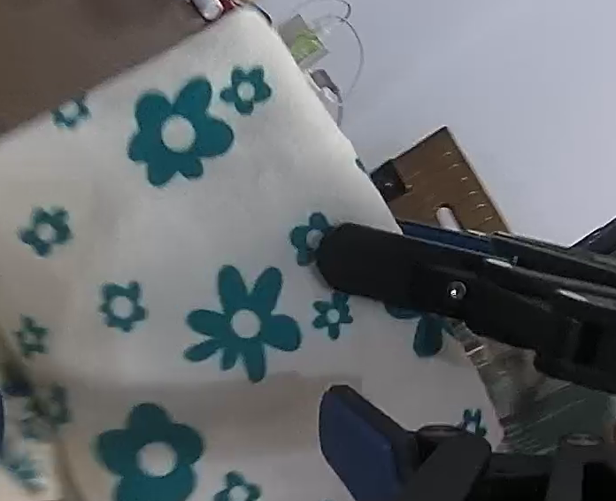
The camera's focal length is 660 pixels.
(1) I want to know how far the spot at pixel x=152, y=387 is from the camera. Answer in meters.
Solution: 0.19 m from the camera.
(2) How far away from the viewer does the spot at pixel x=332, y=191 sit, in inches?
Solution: 7 in from the camera.
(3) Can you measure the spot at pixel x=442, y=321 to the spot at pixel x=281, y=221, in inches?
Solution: Around 2 in, point to point.
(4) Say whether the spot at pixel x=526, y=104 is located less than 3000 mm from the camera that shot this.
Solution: Yep.
